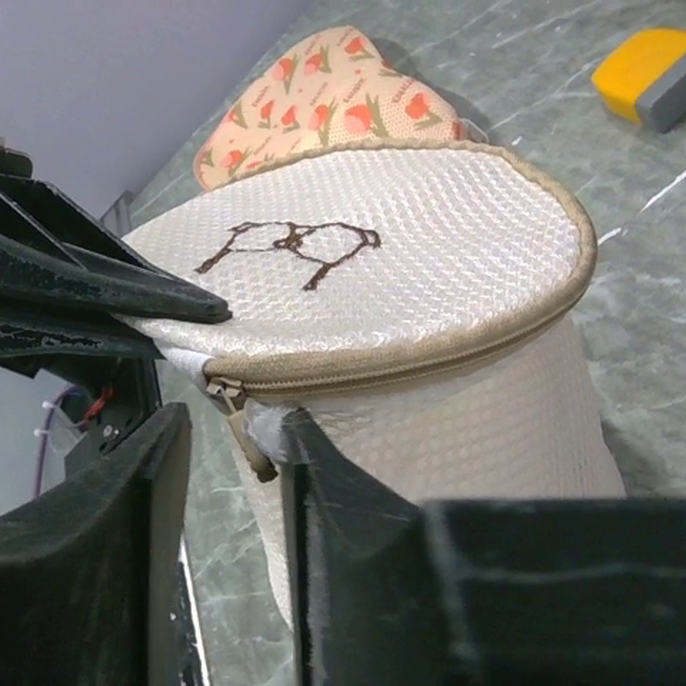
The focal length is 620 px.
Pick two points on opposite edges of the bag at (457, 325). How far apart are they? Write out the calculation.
Physical span ~ 9.8 cm
Edges: (228, 412), (589, 276)
Span in the image = sqrt((589 - 228)**2 + (412 - 276)**2) = 386 px
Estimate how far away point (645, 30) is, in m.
0.324
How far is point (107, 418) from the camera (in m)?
0.550
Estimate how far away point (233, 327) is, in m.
0.159
